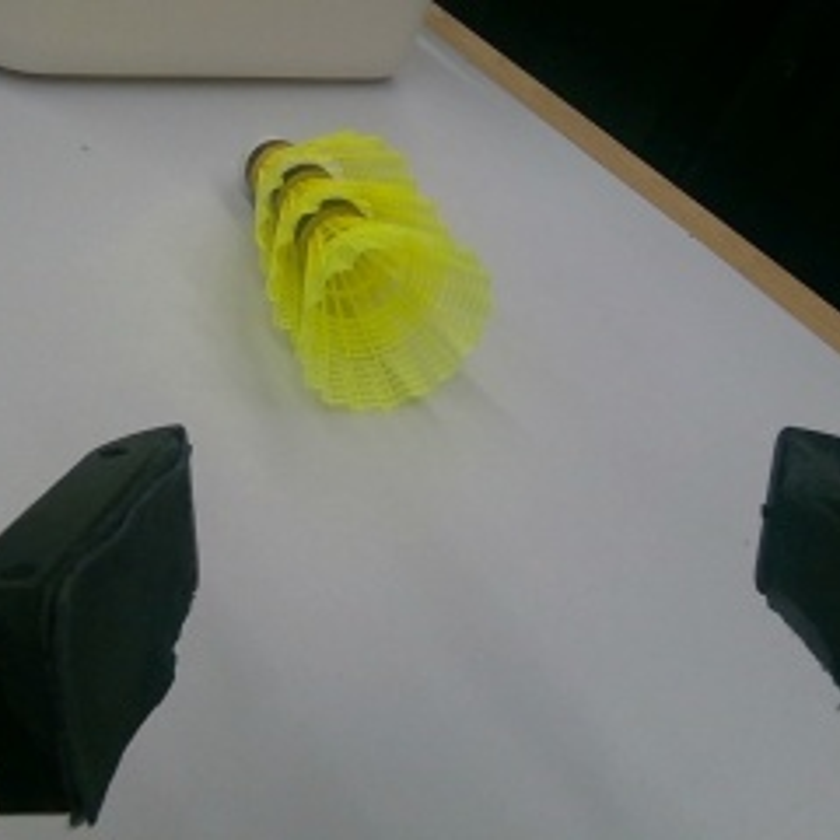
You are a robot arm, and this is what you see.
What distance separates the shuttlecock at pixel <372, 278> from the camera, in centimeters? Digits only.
27.1
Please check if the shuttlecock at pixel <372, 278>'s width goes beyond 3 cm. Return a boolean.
True
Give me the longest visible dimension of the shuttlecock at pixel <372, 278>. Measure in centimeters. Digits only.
10.0
